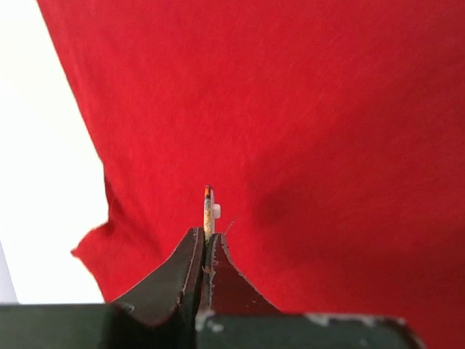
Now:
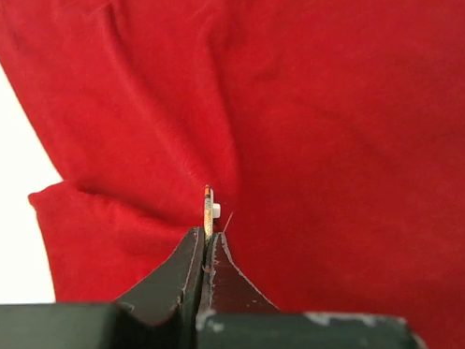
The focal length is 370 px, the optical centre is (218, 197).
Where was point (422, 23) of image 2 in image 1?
out of view
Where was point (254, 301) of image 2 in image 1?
on the gripper
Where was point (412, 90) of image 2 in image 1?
out of view
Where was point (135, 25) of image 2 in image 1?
out of view
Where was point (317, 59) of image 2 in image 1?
out of view
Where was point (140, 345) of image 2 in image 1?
on the gripper
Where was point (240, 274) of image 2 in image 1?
on the gripper
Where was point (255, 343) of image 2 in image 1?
on the gripper
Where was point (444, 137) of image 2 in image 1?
out of view
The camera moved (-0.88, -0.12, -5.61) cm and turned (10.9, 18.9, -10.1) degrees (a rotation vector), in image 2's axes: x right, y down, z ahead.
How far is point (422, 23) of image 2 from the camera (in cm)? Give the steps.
Same point in image 1: out of view, so can't triangulate
Depth by eye ≈ 21.9 cm
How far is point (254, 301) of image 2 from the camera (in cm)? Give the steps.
Same point in image 1: it moves with the camera, so can't triangulate
Depth by eye ≈ 7.8 cm
